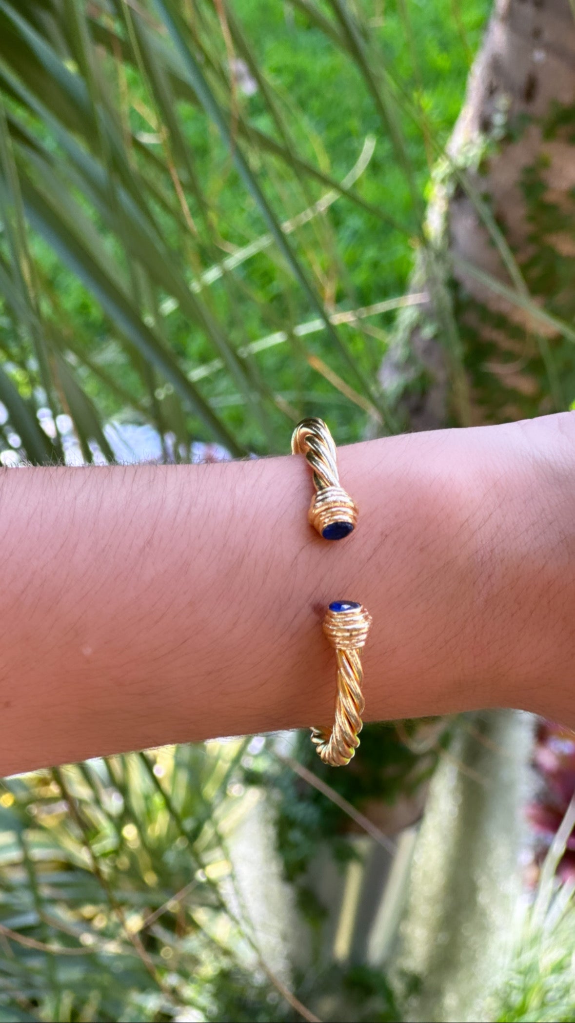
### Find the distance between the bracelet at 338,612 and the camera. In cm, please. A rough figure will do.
That's 25 cm.

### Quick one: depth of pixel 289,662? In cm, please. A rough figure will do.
The camera is 25 cm from pixel 289,662.

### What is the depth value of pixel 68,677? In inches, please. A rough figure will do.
Estimated at 10 in.

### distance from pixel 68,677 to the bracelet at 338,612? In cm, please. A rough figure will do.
About 5 cm apart.

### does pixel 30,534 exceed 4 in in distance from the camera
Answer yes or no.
Yes

